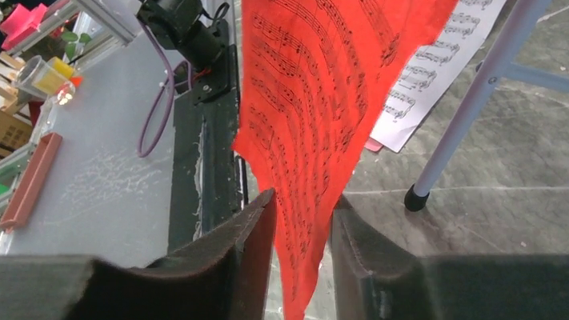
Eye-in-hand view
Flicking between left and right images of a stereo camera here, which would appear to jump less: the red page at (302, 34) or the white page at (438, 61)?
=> the white page
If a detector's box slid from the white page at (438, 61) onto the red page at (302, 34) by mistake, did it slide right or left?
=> left
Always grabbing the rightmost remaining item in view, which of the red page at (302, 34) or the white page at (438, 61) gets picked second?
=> the red page
